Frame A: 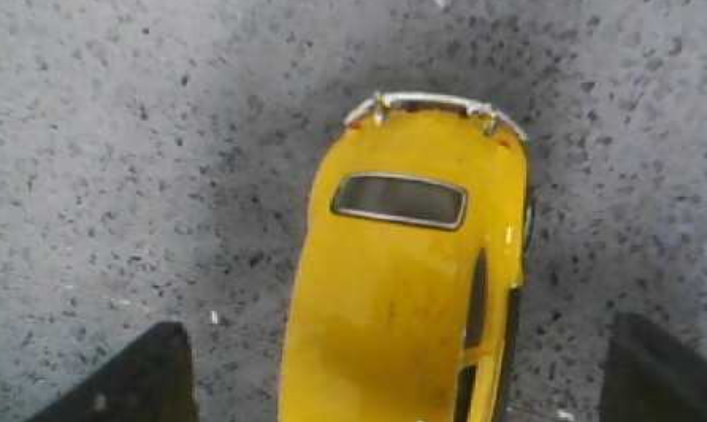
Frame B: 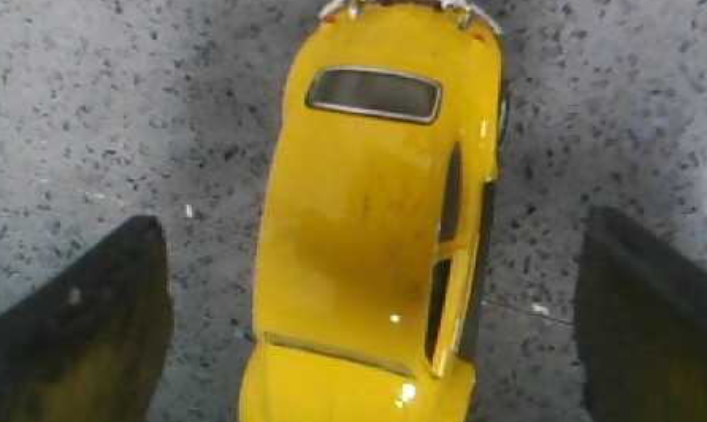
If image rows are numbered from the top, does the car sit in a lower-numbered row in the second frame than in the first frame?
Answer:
yes
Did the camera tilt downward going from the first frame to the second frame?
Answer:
yes
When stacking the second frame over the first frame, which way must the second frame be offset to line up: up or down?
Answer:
down
